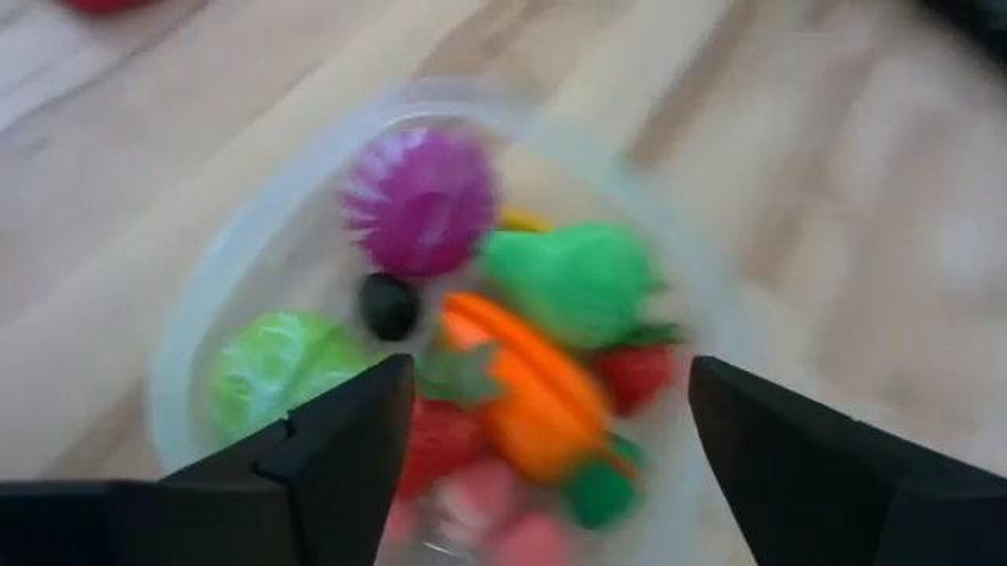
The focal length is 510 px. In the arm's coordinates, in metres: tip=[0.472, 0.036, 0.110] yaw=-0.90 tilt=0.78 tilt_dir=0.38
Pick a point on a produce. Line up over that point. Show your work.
Produce: pixel (527, 385)
Spot straight below the gripper: (488, 416)
Gap right in the picture ≈ 0.012 m
Gap up in the picture ≈ 0.008 m
Picture right, in the arm's axes = (cos(yaw), sin(yaw)) = (cos(-0.90), sin(-0.90)) = (0.622, -0.783)
Picture up, in the arm's axes = (-sin(yaw), cos(yaw)) = (0.783, 0.622)
Move = gap right × picture right + gap up × picture up = 0.012 × (0.622, -0.783) + 0.008 × (0.783, 0.622) = (0.014, -0.004) m
Goal = tip + move = (0.472, 0.036) + (0.014, -0.004) = (0.486, 0.032) m
Distance to move = √(0.014² + (-0.004)²) = 0.015 m
Already lined up (within 0.02 m)? 0.015 < 0.02, so yes
